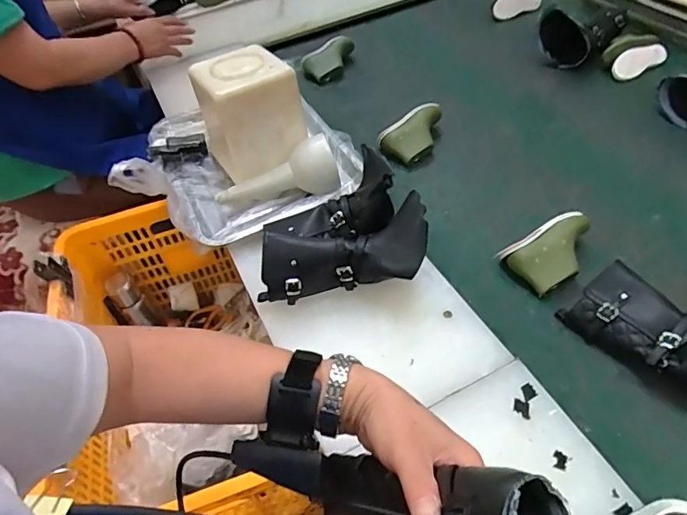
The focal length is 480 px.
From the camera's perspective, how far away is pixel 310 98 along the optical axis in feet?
3.574

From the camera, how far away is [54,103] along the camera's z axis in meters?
0.879

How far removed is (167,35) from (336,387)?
1.014 m

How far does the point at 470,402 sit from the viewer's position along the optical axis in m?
0.535

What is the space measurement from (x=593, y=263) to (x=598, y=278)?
0.081 meters

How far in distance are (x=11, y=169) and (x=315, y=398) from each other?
87.8 cm

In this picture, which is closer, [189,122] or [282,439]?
[282,439]

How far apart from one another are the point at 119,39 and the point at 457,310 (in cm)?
88.8

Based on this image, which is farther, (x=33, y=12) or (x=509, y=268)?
(x=33, y=12)

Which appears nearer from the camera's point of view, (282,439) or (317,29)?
(282,439)

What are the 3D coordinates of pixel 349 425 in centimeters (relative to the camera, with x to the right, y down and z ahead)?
(0.4, 12.2, 34.7)

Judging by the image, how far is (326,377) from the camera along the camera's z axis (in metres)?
0.347

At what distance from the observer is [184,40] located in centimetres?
110.1

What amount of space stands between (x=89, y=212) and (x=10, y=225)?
0.182 m

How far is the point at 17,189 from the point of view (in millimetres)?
943

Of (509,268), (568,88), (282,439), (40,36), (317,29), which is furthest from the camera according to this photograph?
(317,29)

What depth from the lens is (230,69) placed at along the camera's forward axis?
0.732 m

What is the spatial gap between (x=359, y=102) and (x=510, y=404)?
748mm

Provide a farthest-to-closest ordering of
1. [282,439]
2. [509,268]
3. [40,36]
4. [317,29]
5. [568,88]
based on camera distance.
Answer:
[317,29], [568,88], [40,36], [509,268], [282,439]

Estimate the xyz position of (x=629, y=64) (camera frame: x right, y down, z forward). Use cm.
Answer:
(60.7, -40.8, 101.3)

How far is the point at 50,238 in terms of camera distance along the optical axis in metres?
0.998

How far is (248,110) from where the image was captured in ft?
2.409

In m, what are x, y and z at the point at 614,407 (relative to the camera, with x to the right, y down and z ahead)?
(0.316, 0.175, 0.559)
